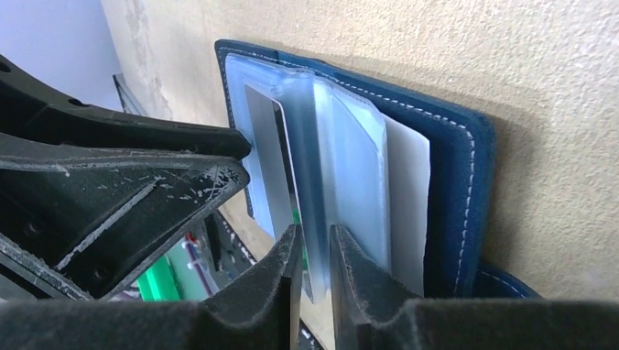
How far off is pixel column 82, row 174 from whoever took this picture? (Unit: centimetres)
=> 14.8 centimetres
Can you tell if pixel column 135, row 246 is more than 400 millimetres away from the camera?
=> no
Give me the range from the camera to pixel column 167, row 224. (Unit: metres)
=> 0.163 metres
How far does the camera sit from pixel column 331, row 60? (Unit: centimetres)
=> 13.3 centimetres
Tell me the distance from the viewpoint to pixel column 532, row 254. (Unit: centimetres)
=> 9.0 centimetres
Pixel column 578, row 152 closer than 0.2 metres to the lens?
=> yes
